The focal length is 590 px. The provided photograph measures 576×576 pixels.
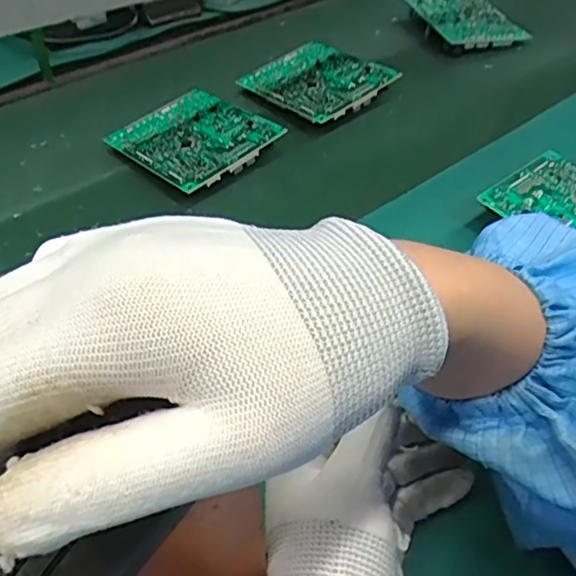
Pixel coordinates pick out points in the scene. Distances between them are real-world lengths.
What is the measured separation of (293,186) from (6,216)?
10.26 inches

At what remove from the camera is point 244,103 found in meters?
0.66

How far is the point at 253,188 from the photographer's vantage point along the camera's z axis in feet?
1.81

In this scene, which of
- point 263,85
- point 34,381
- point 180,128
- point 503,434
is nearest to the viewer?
point 34,381

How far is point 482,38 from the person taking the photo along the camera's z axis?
0.70m

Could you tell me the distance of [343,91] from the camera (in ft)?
2.02

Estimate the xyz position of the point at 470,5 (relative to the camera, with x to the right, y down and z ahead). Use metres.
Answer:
(0.229, -0.356, 0.746)

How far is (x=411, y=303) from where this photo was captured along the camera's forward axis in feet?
0.55

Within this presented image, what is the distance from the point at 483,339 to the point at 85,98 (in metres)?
0.56

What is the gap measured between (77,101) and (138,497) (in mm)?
590

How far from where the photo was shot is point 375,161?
24.21 inches

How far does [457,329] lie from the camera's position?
0.724 feet

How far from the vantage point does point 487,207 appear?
461 mm

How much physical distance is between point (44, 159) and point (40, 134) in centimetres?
4.1

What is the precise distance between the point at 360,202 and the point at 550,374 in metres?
0.42

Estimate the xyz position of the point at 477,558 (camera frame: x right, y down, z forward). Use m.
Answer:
(0.098, 0.140, 0.307)

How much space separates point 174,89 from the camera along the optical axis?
690 millimetres

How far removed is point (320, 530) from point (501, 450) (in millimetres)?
77

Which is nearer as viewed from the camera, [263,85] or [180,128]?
[180,128]

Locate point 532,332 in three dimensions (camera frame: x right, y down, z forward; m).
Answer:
(0.089, 0.016, 0.216)

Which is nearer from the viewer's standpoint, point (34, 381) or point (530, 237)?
point (34, 381)

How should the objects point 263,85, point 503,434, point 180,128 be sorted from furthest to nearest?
point 263,85, point 180,128, point 503,434

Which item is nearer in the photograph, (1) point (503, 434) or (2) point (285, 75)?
(1) point (503, 434)
